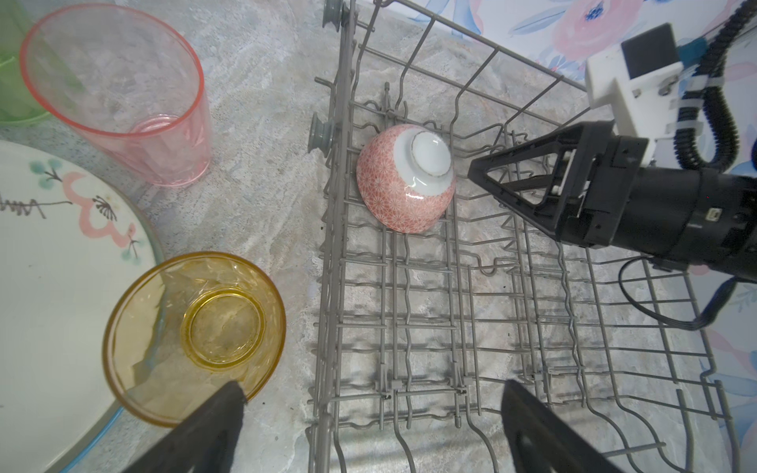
The yellow tumbler sits 211 millimeters from the camera.
The hand-frame displacement from the fingertips to the pink patterned bowl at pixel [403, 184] is 33 millimeters right, 21 millimeters up and 188 millimeters forward.
Taken left-right from the claw, the yellow tumbler is located 141 millimeters left.
